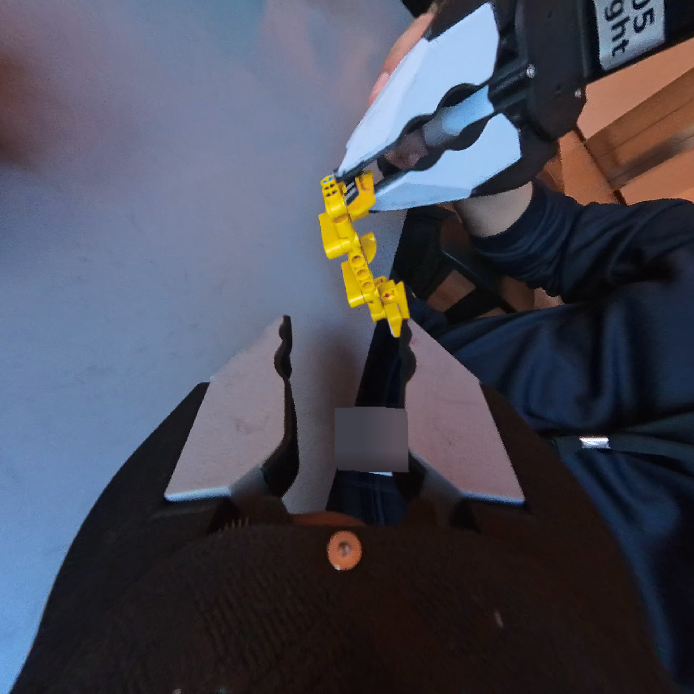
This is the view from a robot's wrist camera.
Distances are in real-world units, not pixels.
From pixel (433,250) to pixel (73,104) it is 78.5 centimetres.
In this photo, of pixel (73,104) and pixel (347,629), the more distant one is pixel (73,104).
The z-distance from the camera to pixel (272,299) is 18.7 centimetres.
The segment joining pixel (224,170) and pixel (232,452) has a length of 19.5 centimetres.
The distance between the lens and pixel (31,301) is 12.3 centimetres.
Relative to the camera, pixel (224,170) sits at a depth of 19.2 centimetres.
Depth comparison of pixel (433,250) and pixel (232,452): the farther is pixel (433,250).
